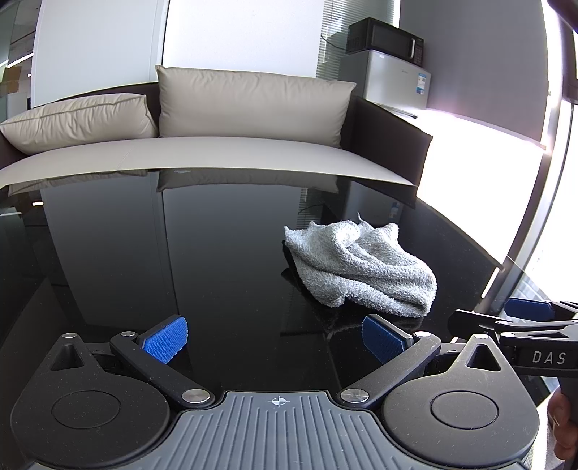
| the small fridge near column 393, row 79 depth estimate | 1271 millimetres |
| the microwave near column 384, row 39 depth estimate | 1189 millimetres |
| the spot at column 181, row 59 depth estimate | 1075 millimetres |
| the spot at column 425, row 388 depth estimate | 61 millimetres |
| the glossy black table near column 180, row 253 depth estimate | 285 millimetres |
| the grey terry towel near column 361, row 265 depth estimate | 246 millimetres |
